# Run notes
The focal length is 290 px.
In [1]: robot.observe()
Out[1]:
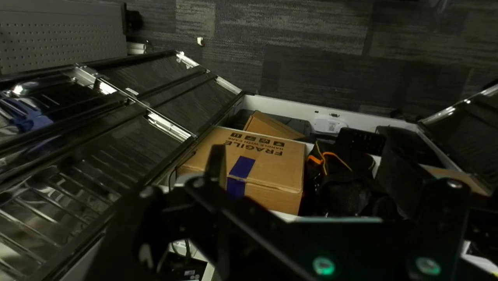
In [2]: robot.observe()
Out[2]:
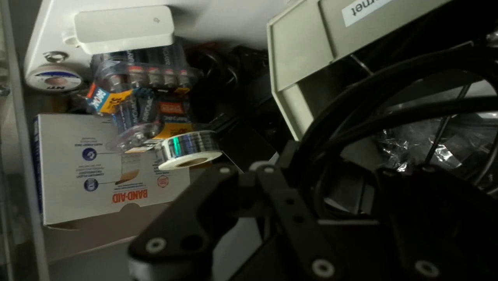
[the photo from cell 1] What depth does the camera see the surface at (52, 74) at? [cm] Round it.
The surface at (52, 74) sits about 74 cm away.
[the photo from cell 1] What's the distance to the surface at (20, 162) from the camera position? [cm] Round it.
Approximately 51 cm.
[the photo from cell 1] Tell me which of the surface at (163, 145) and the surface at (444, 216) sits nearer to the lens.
The surface at (444, 216), by the look of it.
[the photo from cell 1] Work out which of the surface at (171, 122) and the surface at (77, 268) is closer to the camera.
Closer: the surface at (77, 268)
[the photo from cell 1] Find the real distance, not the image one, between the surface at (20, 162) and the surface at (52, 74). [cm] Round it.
They're about 32 cm apart.
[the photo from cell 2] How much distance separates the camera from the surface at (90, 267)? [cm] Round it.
Close to 30 cm.
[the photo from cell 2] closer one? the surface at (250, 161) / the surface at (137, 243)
Going with the surface at (137, 243).
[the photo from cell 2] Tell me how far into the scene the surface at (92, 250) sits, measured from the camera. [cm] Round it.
Roughly 29 cm from the viewpoint.
